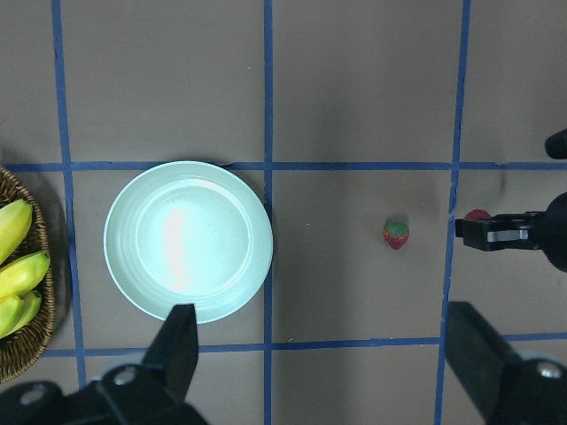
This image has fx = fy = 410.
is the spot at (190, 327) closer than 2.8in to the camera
no

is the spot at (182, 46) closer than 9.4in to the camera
no

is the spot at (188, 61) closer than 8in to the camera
no

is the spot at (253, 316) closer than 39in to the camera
yes

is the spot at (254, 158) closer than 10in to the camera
no

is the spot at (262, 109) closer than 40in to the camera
yes

